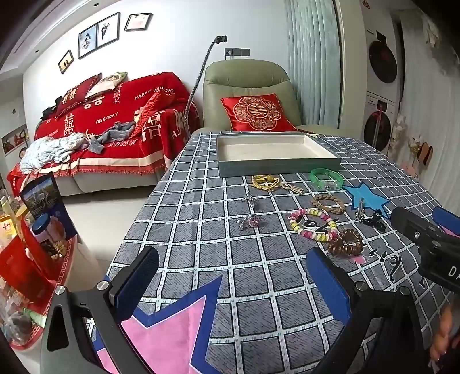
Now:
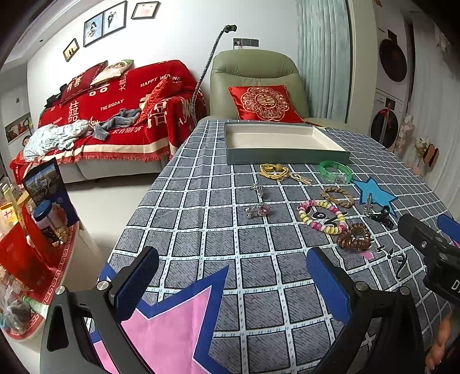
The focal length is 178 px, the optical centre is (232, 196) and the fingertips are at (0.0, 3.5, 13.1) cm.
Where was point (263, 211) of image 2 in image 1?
[254, 222]
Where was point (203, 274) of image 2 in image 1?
[198, 285]
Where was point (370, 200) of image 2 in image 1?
[361, 205]
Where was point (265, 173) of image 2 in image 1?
[257, 185]
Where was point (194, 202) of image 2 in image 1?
[188, 215]
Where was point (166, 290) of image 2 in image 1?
[162, 300]
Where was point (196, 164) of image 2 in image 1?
[189, 178]
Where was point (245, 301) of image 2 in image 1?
[239, 309]
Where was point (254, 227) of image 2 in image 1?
[246, 238]
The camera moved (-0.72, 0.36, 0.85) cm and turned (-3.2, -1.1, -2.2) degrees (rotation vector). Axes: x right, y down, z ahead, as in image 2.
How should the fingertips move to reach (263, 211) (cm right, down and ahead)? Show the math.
In image 1: (254, 222)
Lens distortion: small
Corrected for the turn = (254, 222) rotated by (3.2, 1.1, 2.2) degrees = (256, 213)
Shift in x = 256 - 263 = -7 px, too small to triangulate
Estimated depth ≈ 23.4 cm
Right of the camera = (x - centre x) × depth / focal length = (263 - 232) × 23.4 / 178 = 4.1 cm
Down from the camera = (y - centre y) × depth / focal length = (211 - 196) × 23.4 / 178 = 2.0 cm
From the fingertips = (right, down, depth) - fingertips = (4.1, 2.0, 23.4) - (0.0, 3.5, 13.1) = (4.1, -1.5, 10.3) cm
Between the fingers? no
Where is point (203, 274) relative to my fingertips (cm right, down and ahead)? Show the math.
In image 1: (198, 285)
Lens distortion: too large to triangulate
Estimated depth ≈ 16.8 cm
Right of the camera ≈ -2.9 cm
Down from the camera ≈ 8.0 cm
From the fingertips = (right, down, depth) - fingertips = (-2.9, 8.0, 16.8) - (0.0, 3.5, 13.1) = (-2.9, 4.5, 3.7) cm
Between the fingers? no
